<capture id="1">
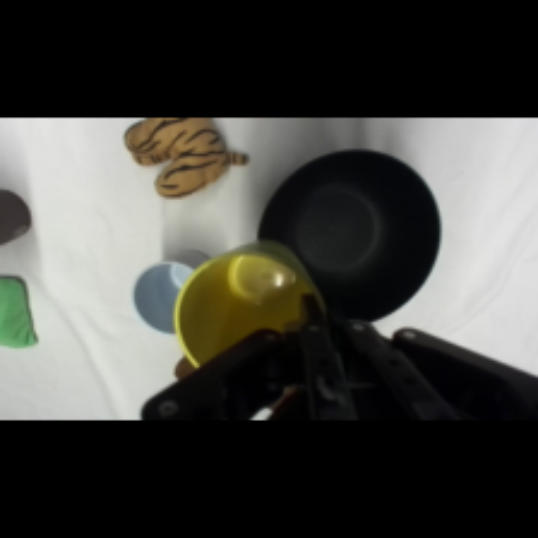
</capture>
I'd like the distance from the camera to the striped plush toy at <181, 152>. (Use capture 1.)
The striped plush toy at <181, 152> has a depth from the camera of 25.7 centimetres.

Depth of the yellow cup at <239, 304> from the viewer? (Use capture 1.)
The distance between the lens and the yellow cup at <239, 304> is 21.2 centimetres.

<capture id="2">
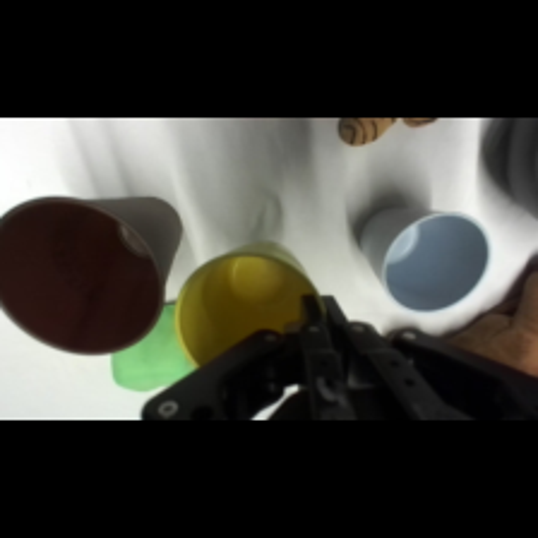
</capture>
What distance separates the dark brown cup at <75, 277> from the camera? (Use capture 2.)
Measured from the camera, the dark brown cup at <75, 277> is 20.5 centimetres away.

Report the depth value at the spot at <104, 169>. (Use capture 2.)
From where the picture was taken, the spot at <104, 169> is about 25.0 centimetres away.

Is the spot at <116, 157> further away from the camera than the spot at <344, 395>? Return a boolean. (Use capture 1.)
True

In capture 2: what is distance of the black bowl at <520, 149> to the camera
The range from the camera to the black bowl at <520, 149> is 21.8 centimetres.

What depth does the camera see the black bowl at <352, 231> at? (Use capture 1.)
The black bowl at <352, 231> is at a depth of 33.5 centimetres.

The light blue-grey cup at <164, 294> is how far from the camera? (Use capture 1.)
The camera sees the light blue-grey cup at <164, 294> at a depth of 32.9 centimetres.

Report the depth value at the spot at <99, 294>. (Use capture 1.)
The depth of the spot at <99, 294> is 36.9 centimetres.

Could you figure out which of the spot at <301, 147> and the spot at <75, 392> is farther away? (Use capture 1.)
Depth comparison of the spot at <301, 147> and the spot at <75, 392>: the farther is the spot at <75, 392>.

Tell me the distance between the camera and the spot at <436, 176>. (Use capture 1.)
The range from the camera to the spot at <436, 176> is 31.7 centimetres.

